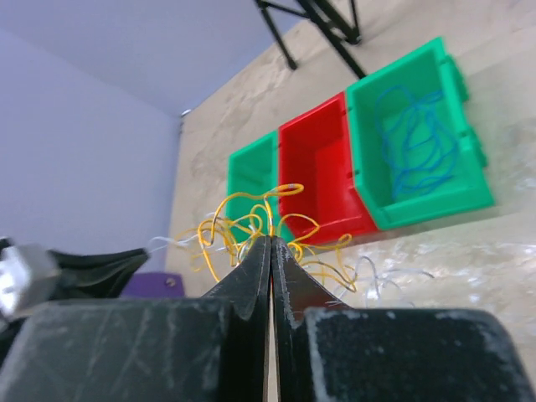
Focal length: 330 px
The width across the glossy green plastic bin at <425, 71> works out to 4.7 inches.
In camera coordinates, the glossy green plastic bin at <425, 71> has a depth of 14.8 inches.
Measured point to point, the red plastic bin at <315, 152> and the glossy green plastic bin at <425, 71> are 7.8 inches apart.
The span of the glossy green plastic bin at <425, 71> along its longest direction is 7.2 inches.
